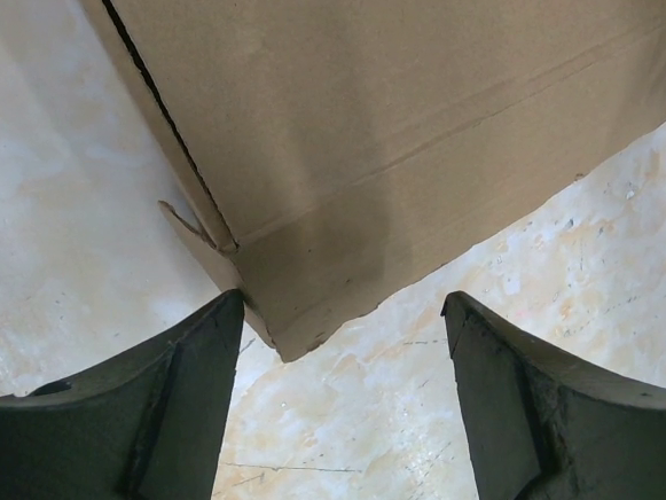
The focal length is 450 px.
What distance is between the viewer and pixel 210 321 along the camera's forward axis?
11.8 centimetres

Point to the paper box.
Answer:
[412,119]

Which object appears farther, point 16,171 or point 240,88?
point 16,171

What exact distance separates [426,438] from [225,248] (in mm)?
195

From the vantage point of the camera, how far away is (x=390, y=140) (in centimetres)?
13.7

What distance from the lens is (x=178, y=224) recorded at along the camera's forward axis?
6.87 inches

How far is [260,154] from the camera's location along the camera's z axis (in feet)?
0.402

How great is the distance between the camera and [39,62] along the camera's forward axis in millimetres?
151

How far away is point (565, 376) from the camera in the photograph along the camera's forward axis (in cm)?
8.0

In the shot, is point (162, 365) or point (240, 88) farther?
point (240, 88)

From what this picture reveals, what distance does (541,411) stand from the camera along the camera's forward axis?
77 millimetres

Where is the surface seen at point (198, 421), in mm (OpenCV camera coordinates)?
(-32, 40, 106)

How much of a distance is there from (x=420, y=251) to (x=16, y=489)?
138 millimetres

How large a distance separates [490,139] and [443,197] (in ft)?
0.086

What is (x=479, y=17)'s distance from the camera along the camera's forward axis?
139 millimetres

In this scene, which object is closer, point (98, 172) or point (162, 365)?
point (162, 365)

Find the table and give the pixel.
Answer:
(582,268)

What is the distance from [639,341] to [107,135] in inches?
14.57

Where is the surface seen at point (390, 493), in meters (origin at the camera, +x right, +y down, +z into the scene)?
(0.034, 0.143, 0.261)
